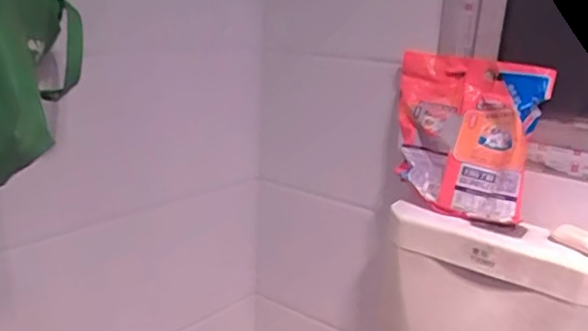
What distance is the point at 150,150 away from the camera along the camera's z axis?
1.07 m

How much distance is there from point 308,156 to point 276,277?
0.33 meters

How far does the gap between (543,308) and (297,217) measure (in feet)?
2.27

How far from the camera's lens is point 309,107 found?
146.1cm

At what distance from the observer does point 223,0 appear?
1.03m

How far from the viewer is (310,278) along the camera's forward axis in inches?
55.31

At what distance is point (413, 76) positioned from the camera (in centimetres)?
105.2

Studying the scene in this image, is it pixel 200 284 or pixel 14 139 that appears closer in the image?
pixel 14 139

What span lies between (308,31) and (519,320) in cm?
82.4

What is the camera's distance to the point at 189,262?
4.181 ft

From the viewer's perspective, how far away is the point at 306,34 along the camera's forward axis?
54.00 inches

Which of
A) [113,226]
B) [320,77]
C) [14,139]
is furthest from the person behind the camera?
[320,77]

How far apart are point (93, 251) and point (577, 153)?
2.819ft

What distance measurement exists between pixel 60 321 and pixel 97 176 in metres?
0.28

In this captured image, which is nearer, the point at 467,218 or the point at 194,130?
the point at 467,218

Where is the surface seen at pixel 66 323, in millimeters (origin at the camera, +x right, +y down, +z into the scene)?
(-422, 294, 1049)

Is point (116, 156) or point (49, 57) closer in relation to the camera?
point (49, 57)

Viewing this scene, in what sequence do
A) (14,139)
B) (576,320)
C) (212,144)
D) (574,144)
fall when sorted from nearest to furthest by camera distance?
1. (14,139)
2. (576,320)
3. (574,144)
4. (212,144)

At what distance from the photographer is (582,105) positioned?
0.90 m

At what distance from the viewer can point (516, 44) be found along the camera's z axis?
3.148ft

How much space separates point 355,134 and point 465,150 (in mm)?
641

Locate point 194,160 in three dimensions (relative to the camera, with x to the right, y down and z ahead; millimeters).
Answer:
(-210, -11, 1188)

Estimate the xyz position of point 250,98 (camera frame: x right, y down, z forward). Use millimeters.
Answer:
(-98, -150, 1264)
